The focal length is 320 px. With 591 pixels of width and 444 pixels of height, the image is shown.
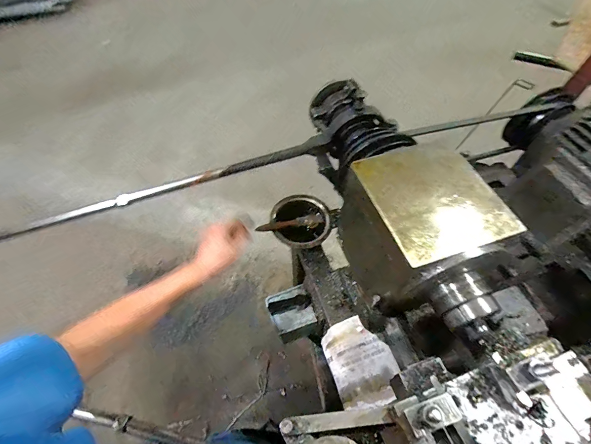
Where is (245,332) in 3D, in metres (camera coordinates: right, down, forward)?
(-0.212, 0.464, 1.331)

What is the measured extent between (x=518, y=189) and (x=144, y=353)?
1.39 m

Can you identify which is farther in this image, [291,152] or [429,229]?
[291,152]

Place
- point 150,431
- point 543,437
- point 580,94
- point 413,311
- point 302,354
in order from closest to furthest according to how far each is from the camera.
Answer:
point 543,437, point 150,431, point 413,311, point 580,94, point 302,354

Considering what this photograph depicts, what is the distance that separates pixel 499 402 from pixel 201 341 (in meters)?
1.19

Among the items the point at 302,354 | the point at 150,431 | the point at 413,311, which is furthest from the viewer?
the point at 302,354

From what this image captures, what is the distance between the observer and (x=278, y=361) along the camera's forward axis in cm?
125.2

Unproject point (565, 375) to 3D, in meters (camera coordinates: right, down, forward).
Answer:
(0.352, 0.200, 0.412)

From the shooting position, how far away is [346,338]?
59.3 cm

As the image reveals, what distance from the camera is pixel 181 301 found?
54.54 inches

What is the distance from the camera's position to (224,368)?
50.45 inches

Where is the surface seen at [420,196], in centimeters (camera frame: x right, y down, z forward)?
(16.4, -3.4, 41.6)

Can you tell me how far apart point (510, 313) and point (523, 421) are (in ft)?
2.15

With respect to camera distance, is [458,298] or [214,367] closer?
[458,298]

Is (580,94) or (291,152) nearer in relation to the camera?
(291,152)

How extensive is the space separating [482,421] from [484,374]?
0.05 meters

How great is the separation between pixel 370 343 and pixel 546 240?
339 millimetres

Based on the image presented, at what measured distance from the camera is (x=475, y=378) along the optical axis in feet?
1.24

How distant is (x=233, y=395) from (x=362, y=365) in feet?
2.80

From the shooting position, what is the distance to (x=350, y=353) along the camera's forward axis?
579mm

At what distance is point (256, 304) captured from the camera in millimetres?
1375

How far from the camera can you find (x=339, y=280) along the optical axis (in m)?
0.66

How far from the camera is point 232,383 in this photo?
1245mm
